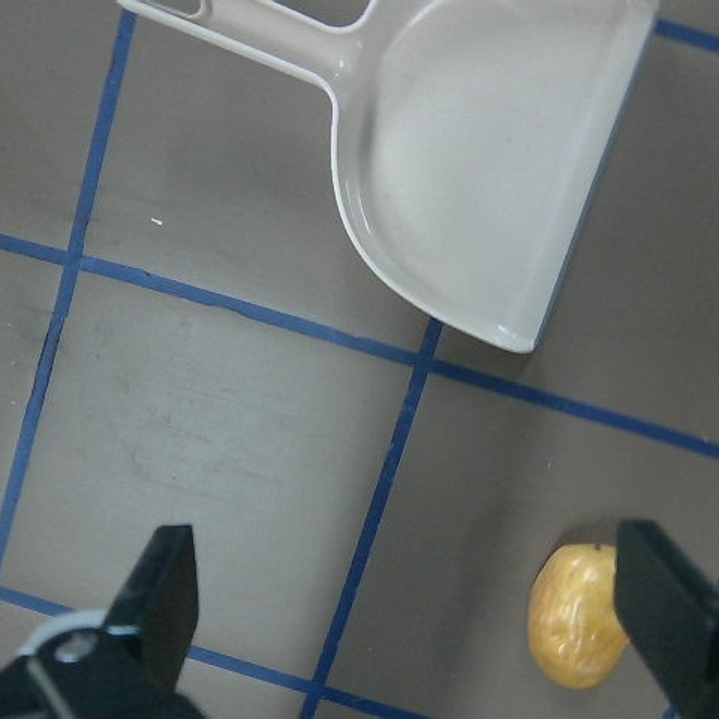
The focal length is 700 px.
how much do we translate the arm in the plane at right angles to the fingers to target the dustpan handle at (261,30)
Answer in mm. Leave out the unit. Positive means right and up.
(-71, +172)
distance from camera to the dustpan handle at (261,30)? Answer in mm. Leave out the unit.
400
